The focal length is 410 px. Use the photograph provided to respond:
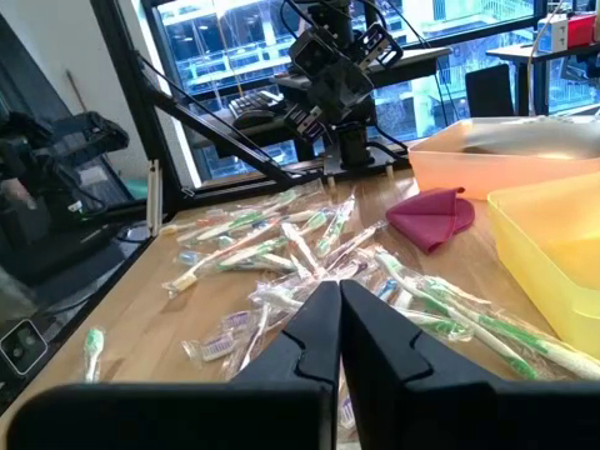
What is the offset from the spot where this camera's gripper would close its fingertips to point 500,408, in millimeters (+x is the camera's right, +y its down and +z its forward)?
(5, -3, -75)

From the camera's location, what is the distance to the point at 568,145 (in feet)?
1.963

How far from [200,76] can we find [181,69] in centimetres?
19.3

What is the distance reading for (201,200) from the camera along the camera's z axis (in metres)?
0.785

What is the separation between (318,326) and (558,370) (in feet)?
0.885

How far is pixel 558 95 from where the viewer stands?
336.8cm

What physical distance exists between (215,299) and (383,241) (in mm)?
212

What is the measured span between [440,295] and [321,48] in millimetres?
370

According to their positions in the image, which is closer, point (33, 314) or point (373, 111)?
point (33, 314)

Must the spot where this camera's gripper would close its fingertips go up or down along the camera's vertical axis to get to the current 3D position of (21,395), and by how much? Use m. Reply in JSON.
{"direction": "down", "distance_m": 0.141}

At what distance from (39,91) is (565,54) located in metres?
3.281

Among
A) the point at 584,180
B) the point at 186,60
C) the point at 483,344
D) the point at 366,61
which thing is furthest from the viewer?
the point at 186,60

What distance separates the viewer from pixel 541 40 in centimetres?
215.8

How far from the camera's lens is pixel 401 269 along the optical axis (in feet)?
1.314

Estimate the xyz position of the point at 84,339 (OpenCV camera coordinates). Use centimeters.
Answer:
(-23.7, 12.6, 44.5)

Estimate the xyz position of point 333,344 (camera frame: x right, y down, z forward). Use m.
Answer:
(0.006, 0.020, 0.068)

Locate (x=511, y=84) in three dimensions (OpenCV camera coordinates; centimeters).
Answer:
(172.9, -114.7, 324.8)

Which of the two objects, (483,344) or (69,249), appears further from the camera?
(69,249)

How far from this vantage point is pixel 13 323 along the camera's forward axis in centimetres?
39.9

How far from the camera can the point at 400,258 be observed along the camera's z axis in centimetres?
45.4

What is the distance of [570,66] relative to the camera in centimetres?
324.1

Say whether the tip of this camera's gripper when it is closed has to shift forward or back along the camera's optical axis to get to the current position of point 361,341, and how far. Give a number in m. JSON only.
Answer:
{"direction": "back", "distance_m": 0.031}

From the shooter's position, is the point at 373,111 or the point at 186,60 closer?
the point at 373,111

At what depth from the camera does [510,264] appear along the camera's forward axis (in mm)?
375

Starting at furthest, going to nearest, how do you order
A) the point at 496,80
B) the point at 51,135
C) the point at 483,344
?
1. the point at 496,80
2. the point at 51,135
3. the point at 483,344

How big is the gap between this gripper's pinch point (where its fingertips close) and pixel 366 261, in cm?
32.2

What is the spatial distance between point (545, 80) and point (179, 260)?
11.881 feet
